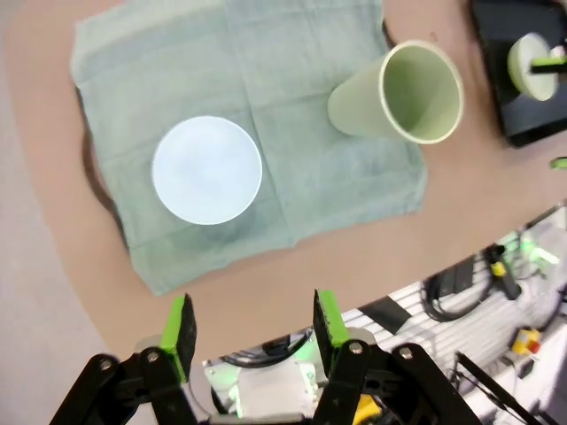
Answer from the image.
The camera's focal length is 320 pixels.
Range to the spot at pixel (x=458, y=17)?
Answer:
I'd estimate 0.383 meters.
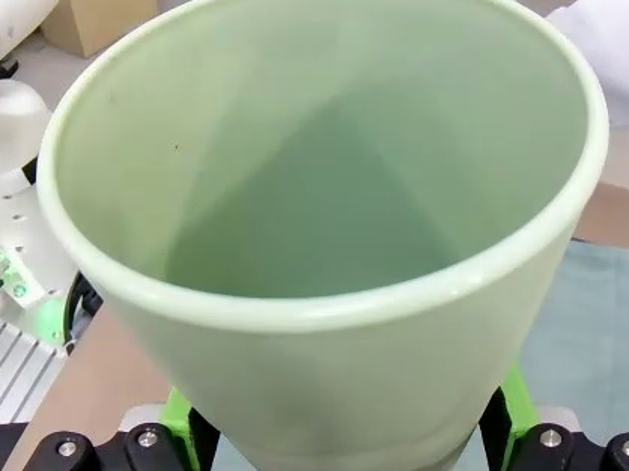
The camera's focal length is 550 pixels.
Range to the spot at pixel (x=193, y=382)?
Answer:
I'd estimate 0.074 meters.
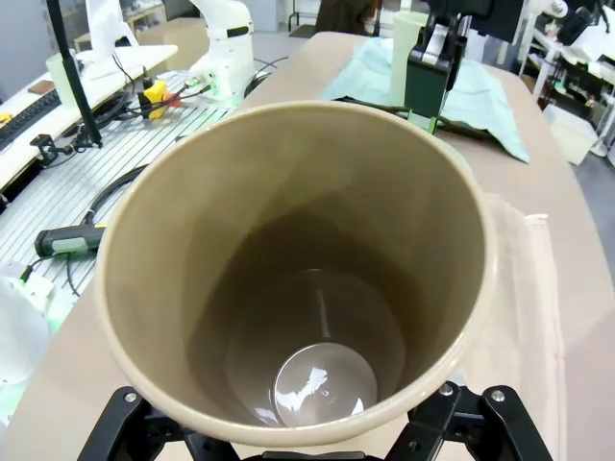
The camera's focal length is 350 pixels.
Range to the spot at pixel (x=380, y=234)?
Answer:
I'd estimate 0.128 meters.
